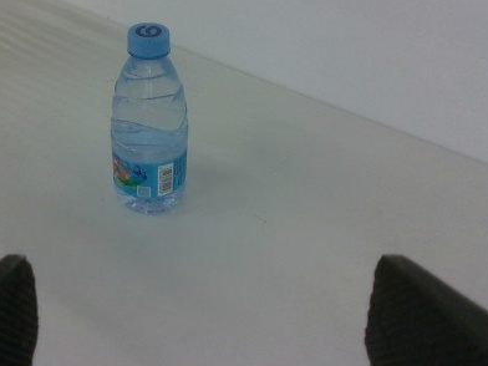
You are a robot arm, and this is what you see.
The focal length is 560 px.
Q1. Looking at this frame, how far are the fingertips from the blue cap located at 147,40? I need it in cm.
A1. 30.4cm

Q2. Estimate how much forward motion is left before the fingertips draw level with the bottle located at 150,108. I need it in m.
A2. 0.309m

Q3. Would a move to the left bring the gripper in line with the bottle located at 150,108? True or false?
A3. true

